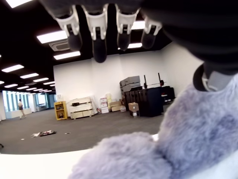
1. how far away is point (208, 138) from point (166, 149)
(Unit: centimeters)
3.3cm
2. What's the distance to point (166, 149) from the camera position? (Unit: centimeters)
10.3cm
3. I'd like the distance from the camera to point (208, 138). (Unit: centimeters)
9.5cm
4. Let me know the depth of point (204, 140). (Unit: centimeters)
9.5cm
